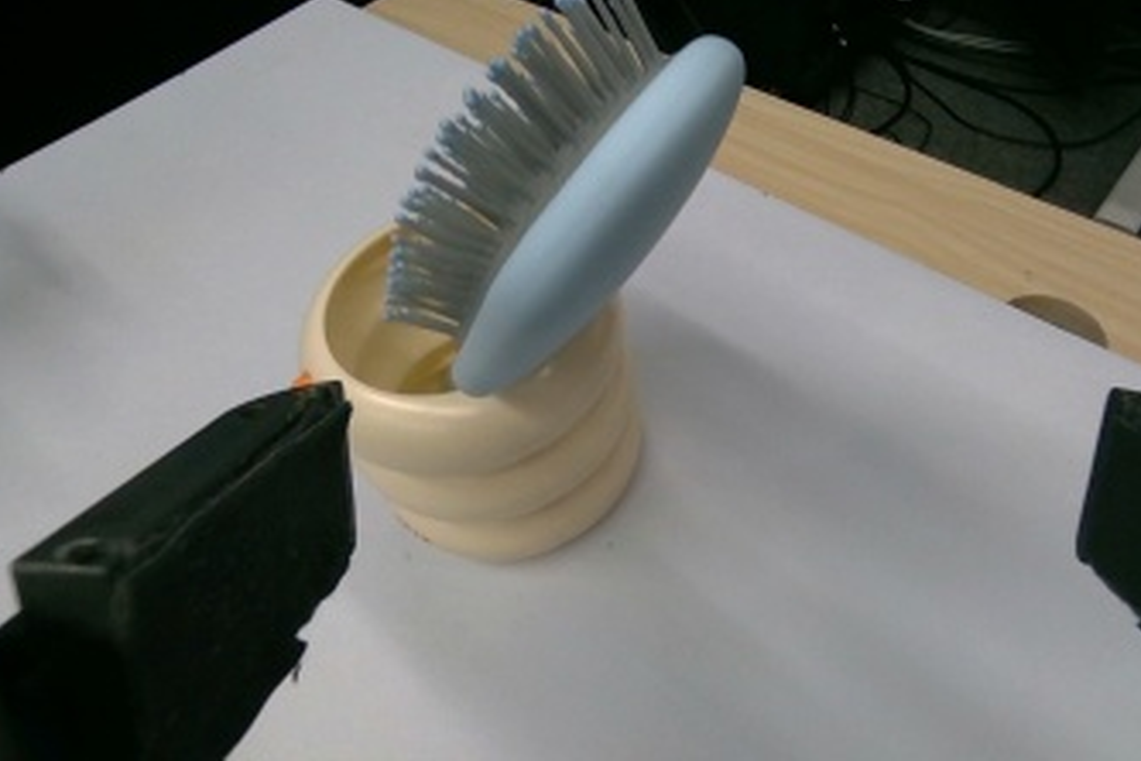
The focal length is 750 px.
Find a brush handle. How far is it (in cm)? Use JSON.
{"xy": [587, 241], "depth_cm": 12.0}
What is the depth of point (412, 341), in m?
0.271
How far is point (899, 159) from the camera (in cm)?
42.5
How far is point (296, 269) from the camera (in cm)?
38.5
